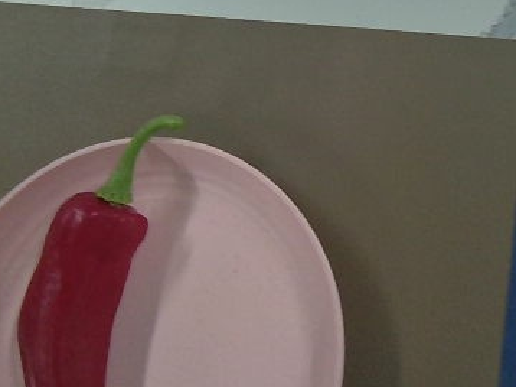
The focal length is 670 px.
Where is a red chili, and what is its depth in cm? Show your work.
Pixel: (74, 328)
Edge pixels: (35, 269), (122, 293)
Apparent size = √((122 − 35)² + (293 − 269)²) = 90 px
True size ≈ 4.0 cm
Depth = focal length × true size / apparent size = 670 × 4.0 / 90 = 29.8 cm
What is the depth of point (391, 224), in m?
0.324
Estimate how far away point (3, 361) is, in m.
0.332
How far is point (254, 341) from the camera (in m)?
0.318
